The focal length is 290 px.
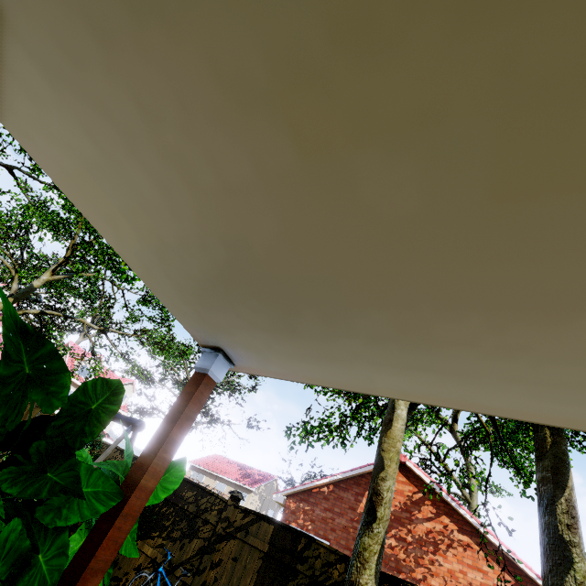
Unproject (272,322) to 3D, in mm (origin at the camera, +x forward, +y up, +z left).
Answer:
(1640, -167, 115)

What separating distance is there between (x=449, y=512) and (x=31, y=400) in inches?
605

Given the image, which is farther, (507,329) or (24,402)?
(24,402)

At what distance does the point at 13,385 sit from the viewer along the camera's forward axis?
1.09 meters

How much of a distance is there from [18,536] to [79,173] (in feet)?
4.79

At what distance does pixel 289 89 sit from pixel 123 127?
0.68 metres

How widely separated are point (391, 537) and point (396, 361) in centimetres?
1452

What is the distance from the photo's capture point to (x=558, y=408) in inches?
50.6

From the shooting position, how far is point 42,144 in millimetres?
1286

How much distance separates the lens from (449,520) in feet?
38.1

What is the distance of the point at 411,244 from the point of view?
0.98 m

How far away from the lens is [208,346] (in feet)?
7.24

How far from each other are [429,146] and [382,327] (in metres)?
0.78

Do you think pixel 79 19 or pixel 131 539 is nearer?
pixel 79 19

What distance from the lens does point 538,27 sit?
21.8 inches

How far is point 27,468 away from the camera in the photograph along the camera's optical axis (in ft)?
3.76

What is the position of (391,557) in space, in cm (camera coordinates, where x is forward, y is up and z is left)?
(1144, -1031, -384)

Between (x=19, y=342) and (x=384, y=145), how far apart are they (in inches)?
58.3

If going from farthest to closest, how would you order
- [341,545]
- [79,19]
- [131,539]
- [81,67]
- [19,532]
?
[341,545] → [131,539] → [19,532] → [81,67] → [79,19]

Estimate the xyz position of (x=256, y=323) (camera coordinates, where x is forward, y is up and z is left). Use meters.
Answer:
(1.71, -0.18, 0.21)

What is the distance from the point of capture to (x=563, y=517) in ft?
22.9

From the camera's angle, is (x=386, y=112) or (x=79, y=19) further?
(x=79, y=19)

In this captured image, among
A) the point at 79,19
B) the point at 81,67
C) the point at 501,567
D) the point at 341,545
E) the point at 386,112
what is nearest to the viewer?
the point at 386,112
